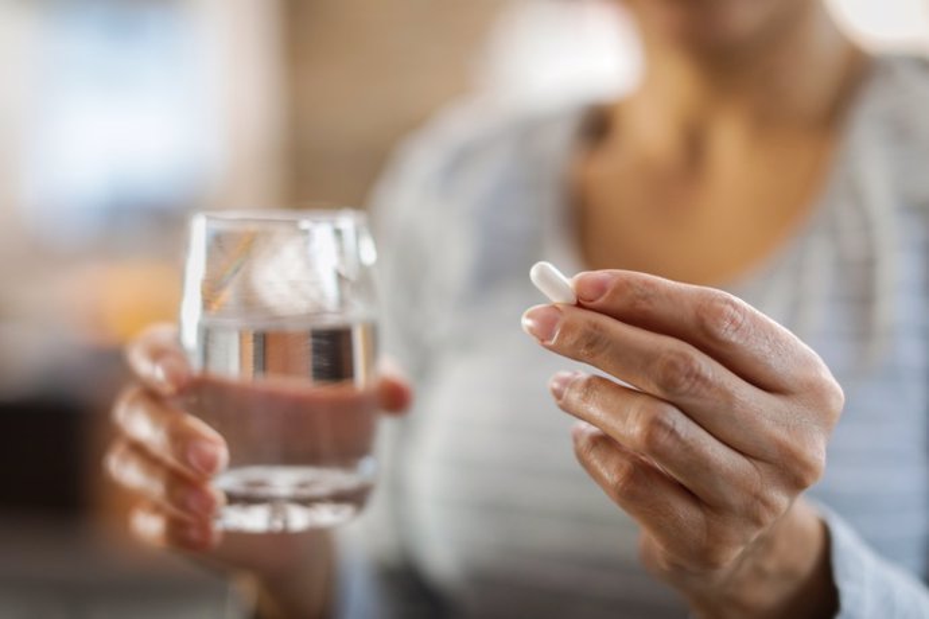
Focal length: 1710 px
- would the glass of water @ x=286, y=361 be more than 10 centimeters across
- no
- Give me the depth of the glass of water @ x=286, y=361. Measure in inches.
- The estimated depth of the glass of water @ x=286, y=361 from the camera is 22.6 inches.
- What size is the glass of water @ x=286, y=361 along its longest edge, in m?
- A ruler laid along the glass of water @ x=286, y=361 would read about 0.108 meters.
